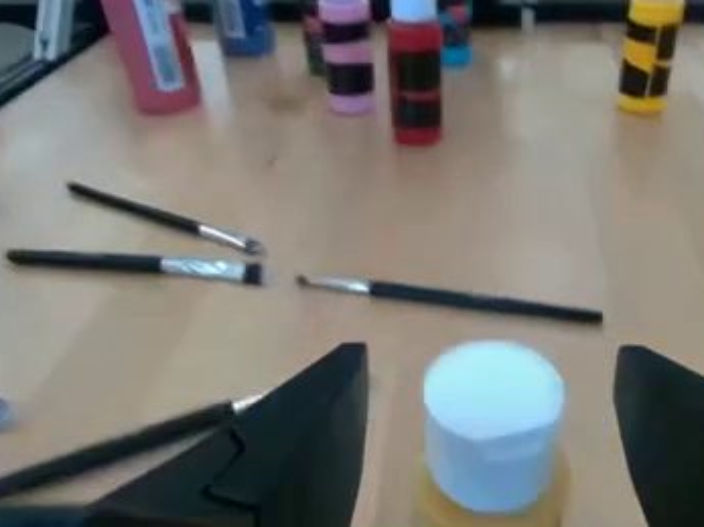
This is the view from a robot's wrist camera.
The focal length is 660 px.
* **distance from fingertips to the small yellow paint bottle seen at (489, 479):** 2.5 centimeters
